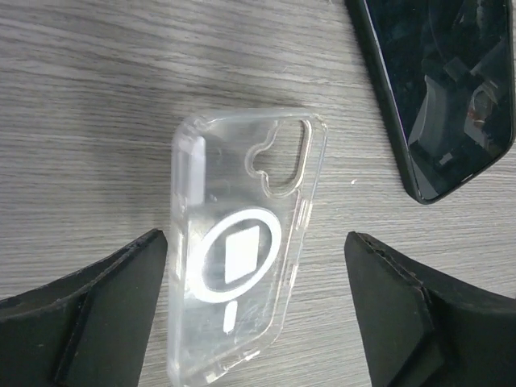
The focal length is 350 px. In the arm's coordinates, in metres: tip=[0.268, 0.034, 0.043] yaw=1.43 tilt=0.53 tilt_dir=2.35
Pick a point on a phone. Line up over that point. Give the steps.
Phone: at (434, 42)
Going straight down, the gripper lands at: (240, 204)
Offset right in the picture: about 0.096 m
Offset up in the picture: about 0.075 m
Picture right, in the arm's axes = (cos(yaw), sin(yaw)) = (cos(1.43), sin(1.43)) = (0.140, 0.990)
Picture up, in the arm's axes = (-sin(yaw), cos(yaw)) = (-0.990, 0.140)
Move = offset right * picture right + offset up * picture up = 0.096 * (0.140, 0.990) + 0.075 * (-0.990, 0.140) = (-0.061, 0.106) m
New position = tip + move = (0.268, 0.034) + (-0.061, 0.106) = (0.207, 0.140) m
Length of the move = sqrt((-0.061)^2 + 0.106^2) = 0.122 m
Lined up to begin with (within 0.02 m)? 0.122 >= 0.02, so no
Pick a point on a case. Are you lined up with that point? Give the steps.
Case: at (240, 218)
Going straight down, the gripper lands at: (240, 204)
Offset right in the picture: about 0.000 m
Offset up in the picture: about -0.008 m
Picture right, in the arm's axes = (cos(yaw), sin(yaw)) = (cos(1.43), sin(1.43)) = (0.140, 0.990)
Picture up, in the arm's axes = (-sin(yaw), cos(yaw)) = (-0.990, 0.140)
Move = offset right * picture right + offset up * picture up = 0.000 * (0.140, 0.990) + (-0.008) * (-0.990, 0.140) = (0.008, -0.001) m
New position = tip + move = (0.268, 0.034) + (0.008, -0.001) = (0.276, 0.033) m
Length of the move = sqrt(0.008^2 + (-0.001)^2) = 0.008 m
Lined up (within 0.02 m)? 0.008 < 0.02, so yes
